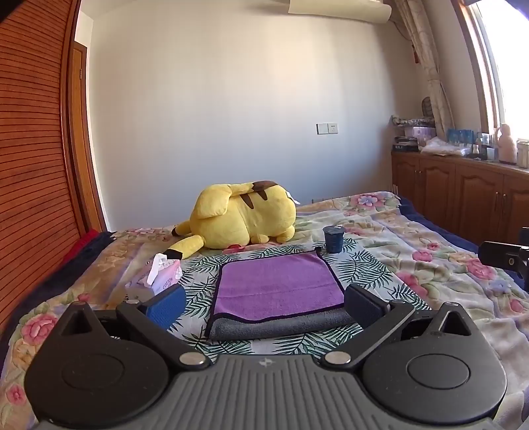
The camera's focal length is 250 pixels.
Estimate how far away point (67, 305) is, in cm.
45.9
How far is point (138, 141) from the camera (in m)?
1.61
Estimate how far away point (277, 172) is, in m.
1.80
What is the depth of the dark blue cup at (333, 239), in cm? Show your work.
True span ~ 8.1 cm
Edge pixels: (333, 225), (333, 253)
Span in pixels = 253 - 225 = 28 px
Distance = focal length * true span / span in pixels = 250 * 8.1 / 28 = 72.3 cm
